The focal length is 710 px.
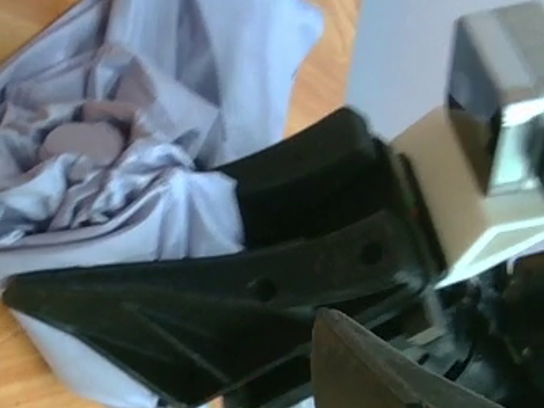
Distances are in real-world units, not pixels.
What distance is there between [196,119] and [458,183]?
0.088 m

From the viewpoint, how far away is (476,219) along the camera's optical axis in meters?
0.217

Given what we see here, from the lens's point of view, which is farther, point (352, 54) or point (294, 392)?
point (352, 54)

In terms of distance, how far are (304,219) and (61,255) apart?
0.278ft

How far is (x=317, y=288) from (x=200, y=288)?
0.113ft

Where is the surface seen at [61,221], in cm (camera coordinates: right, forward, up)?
(-6.0, 19.5, -0.5)

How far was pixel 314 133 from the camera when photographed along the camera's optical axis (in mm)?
240

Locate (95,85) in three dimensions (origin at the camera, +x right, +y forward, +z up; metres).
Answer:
(-0.059, 0.232, 0.040)

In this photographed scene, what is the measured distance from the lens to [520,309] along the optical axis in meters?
0.263

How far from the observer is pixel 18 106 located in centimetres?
21.7

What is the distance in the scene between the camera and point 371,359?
116 millimetres

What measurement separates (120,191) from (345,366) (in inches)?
3.69

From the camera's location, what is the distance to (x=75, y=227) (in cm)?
19.7

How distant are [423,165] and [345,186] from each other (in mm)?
25

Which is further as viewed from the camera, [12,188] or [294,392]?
[294,392]

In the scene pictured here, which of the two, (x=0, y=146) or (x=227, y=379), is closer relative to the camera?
(x=0, y=146)

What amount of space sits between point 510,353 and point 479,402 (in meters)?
0.180

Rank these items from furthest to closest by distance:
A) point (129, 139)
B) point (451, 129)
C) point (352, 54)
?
point (352, 54), point (451, 129), point (129, 139)

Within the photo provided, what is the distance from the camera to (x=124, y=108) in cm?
21.8

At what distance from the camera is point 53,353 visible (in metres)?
0.245

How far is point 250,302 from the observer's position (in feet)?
0.684

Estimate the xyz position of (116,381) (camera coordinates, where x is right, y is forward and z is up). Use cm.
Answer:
(-5.8, 25.4, -6.6)

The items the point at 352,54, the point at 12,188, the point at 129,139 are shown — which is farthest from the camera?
the point at 352,54
